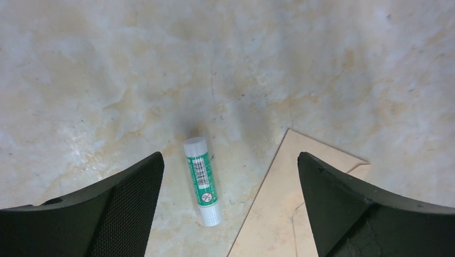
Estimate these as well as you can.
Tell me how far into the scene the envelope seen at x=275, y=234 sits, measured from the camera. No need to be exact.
25 centimeters
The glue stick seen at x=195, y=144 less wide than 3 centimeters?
Yes
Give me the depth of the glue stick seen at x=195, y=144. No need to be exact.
20 centimeters
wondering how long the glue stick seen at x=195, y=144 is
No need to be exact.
8 centimeters
